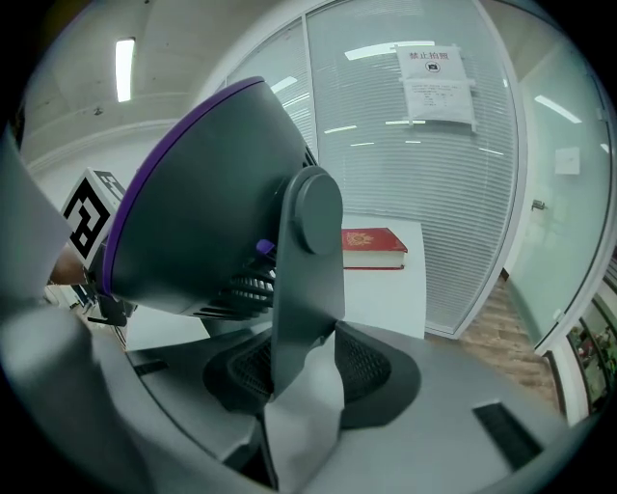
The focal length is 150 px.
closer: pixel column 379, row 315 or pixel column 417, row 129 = Pixel column 379, row 315.
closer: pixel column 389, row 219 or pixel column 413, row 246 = Pixel column 413, row 246.
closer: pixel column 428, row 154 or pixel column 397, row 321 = Pixel column 397, row 321.
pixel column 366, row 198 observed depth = 77.1 centimetres.
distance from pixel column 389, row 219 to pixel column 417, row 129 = 47.4 centimetres.
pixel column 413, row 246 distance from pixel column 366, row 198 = 46.4 centimetres.
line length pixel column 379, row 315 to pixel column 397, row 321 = 2.9 centimetres.
